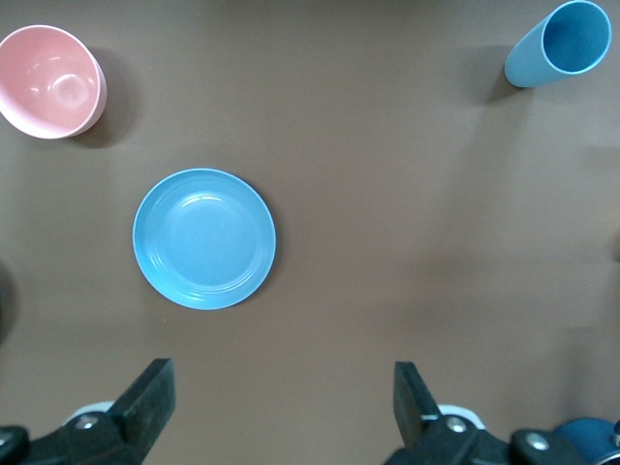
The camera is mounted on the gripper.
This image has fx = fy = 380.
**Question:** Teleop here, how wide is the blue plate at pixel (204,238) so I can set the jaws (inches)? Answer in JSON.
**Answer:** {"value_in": 7.9}

